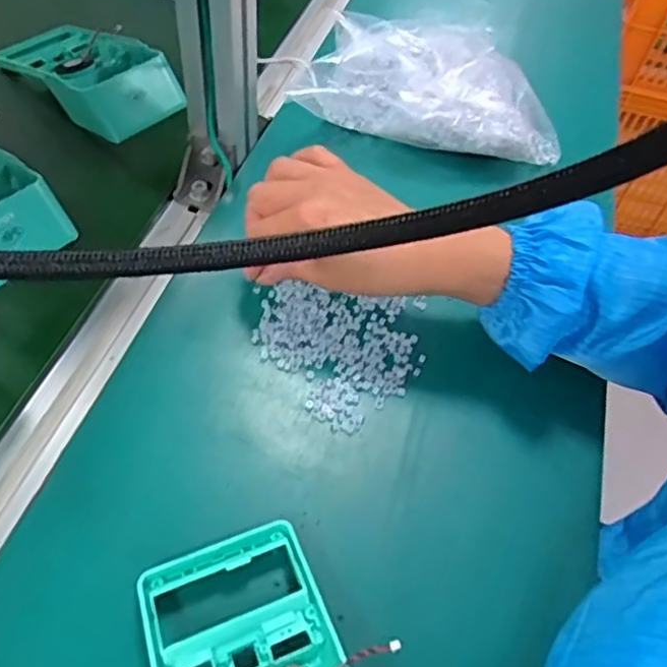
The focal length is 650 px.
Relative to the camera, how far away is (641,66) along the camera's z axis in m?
1.174

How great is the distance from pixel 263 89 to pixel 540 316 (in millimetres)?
353

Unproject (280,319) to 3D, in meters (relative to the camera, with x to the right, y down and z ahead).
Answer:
(-0.035, -0.014, 0.438)

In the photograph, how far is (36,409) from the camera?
1.287 ft

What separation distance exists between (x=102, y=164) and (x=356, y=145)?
21.1 centimetres

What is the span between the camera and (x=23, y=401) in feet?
1.292

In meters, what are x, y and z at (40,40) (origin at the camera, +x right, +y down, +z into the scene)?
(-0.279, -0.284, 0.585)

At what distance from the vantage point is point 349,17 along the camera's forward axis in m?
0.546

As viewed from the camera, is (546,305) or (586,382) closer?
(546,305)

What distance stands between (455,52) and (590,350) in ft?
1.004

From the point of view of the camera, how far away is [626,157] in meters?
1.310

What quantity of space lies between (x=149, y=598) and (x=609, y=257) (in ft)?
1.006

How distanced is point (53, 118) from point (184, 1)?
203mm

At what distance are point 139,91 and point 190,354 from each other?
235 millimetres

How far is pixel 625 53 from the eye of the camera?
1.157 metres

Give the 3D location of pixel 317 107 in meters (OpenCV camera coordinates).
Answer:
(-0.013, -0.204, 0.548)

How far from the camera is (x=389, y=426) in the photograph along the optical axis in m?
0.410

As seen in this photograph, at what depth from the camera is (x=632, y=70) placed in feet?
3.873

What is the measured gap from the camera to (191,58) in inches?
17.18
